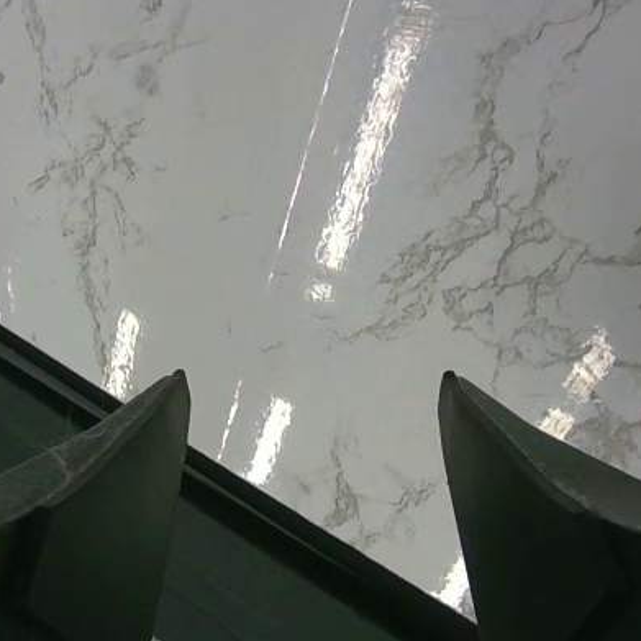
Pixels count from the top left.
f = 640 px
Q: gripper pushed 1.7 cm where it points... still short of the black base rail located at (290, 548)? (yes/no)
A: yes
Q: Side offset from my fingertips to the black base rail located at (290, 548) in cm? Number only. Use signs: + is right.
A: -1.3
